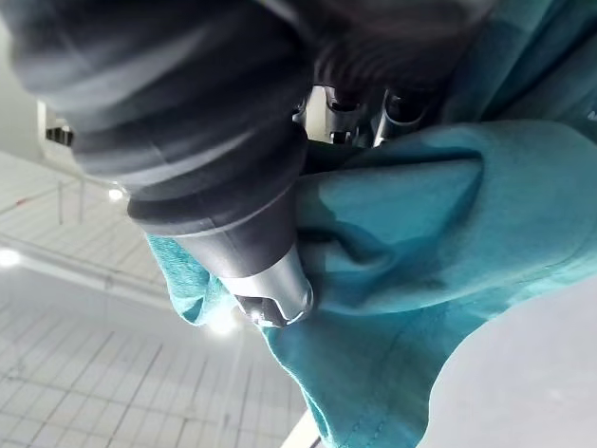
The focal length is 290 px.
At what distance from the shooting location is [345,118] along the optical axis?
12.6 centimetres

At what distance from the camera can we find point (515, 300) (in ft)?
0.369

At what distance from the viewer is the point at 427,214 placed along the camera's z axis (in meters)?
0.085

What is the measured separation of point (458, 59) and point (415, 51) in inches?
0.70

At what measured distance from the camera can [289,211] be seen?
0.229ft

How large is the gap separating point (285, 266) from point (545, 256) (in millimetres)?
74

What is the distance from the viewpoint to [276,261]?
0.228 feet

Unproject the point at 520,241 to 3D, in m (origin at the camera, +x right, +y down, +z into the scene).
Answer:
(0.061, 0.005, 0.080)

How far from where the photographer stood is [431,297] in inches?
3.37

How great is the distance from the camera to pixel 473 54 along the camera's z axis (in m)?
0.090

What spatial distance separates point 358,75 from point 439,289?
0.065 m

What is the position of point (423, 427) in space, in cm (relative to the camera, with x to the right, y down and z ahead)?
(5.8, 9.5, 13.0)

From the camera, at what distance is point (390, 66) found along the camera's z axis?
8.0 cm

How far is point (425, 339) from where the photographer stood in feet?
0.379

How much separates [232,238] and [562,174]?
0.292 feet

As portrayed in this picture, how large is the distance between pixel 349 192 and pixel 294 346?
0.202 ft

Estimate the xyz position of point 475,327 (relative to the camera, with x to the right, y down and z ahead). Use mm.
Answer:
(73, 43, 118)

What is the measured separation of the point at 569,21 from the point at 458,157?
4.8cm
